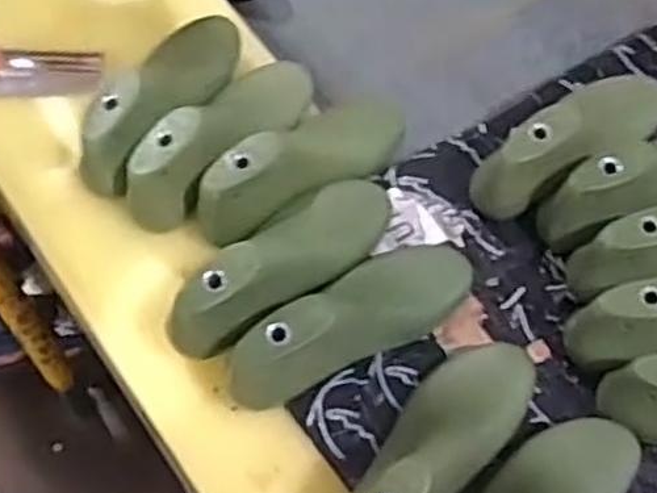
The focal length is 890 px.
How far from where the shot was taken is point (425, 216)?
74.3 cm

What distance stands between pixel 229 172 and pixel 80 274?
0.494 ft

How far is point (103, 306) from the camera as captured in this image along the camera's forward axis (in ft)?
2.305

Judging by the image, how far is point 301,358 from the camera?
59.0 centimetres

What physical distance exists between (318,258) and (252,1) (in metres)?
0.372

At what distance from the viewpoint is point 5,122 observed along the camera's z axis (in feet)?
2.602

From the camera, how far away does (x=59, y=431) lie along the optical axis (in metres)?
1.388

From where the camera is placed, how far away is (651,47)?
2.865ft

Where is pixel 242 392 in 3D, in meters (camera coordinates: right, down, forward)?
(-0.061, 0.104, 0.616)

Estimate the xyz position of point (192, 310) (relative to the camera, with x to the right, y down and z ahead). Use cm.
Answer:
(-9.4, 4.7, 61.1)

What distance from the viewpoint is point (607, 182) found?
0.678 m

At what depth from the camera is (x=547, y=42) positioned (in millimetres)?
942

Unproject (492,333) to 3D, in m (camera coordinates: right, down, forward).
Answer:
(0.129, 0.070, 0.695)

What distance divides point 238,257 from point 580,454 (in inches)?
10.61

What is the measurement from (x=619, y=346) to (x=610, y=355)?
0.039 feet

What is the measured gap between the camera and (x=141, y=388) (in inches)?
26.36
